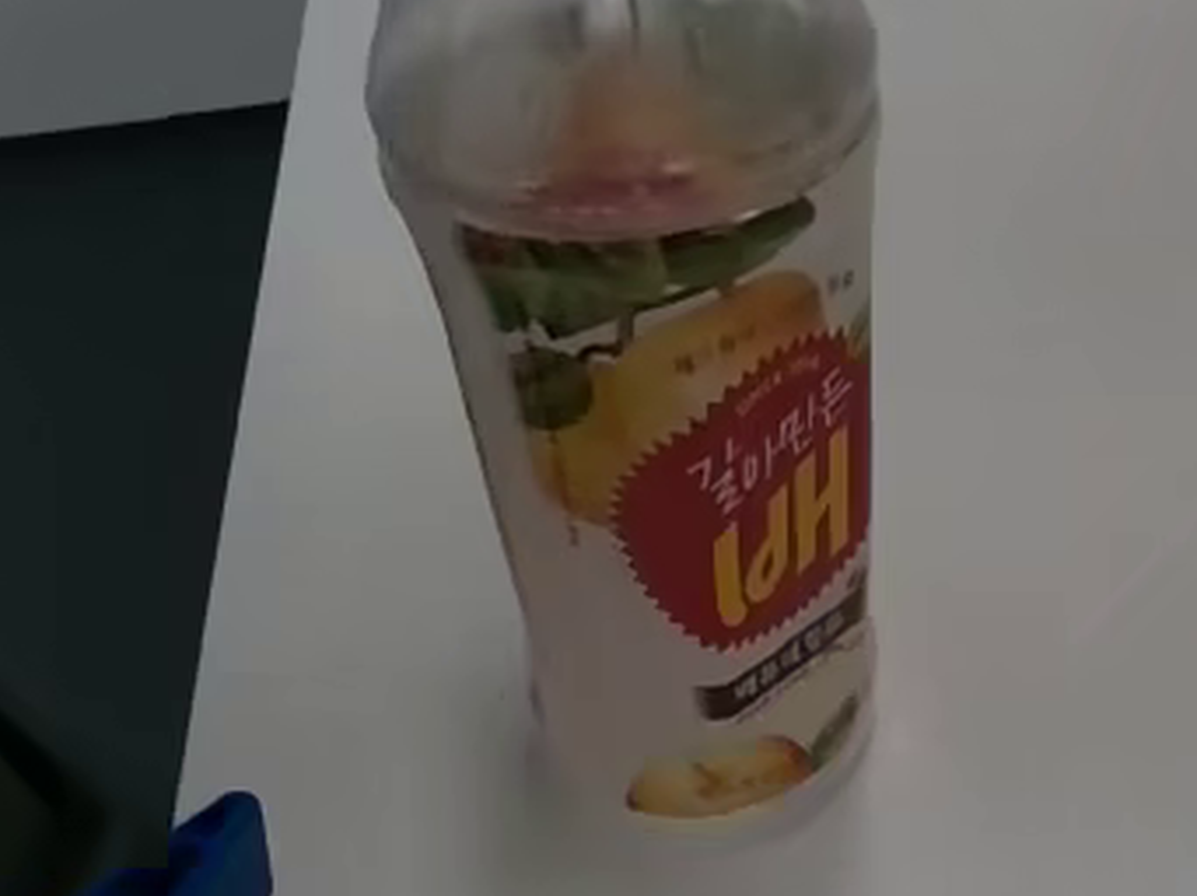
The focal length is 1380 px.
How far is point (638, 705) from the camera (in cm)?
22.6
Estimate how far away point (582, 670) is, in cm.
22.4
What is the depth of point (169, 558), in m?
1.384
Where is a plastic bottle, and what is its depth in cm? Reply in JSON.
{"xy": [628, 134], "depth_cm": 15.8}
